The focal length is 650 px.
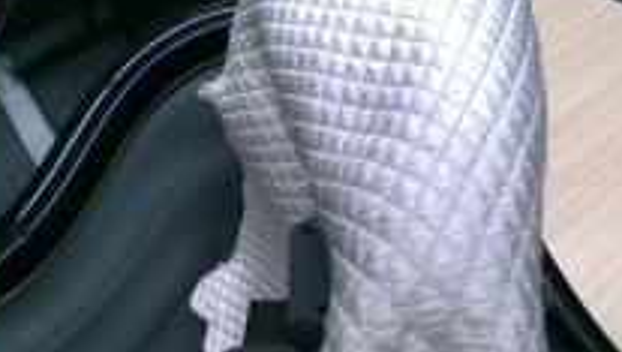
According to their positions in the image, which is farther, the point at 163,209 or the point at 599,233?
the point at 599,233

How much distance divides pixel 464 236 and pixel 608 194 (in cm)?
38.8

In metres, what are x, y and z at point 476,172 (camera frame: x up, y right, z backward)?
(0.000, 0.019, -0.074)

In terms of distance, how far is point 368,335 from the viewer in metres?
0.07

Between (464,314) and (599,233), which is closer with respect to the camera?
(464,314)

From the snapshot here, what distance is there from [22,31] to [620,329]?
5.956 ft

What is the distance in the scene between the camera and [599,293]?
37.2cm

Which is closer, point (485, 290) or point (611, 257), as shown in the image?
point (485, 290)

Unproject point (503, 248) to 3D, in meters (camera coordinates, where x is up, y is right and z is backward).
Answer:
(-0.008, 0.021, -0.071)

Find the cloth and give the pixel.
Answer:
[407,176]

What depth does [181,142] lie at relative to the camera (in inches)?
7.49

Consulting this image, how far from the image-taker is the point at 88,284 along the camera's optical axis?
175 millimetres

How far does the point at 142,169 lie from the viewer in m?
0.19

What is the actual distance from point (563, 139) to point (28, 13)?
69.84 inches

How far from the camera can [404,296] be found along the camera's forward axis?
72mm

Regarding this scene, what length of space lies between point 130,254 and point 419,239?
0.407ft

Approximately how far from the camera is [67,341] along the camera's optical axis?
0.553ft

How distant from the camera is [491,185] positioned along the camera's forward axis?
0.07 meters
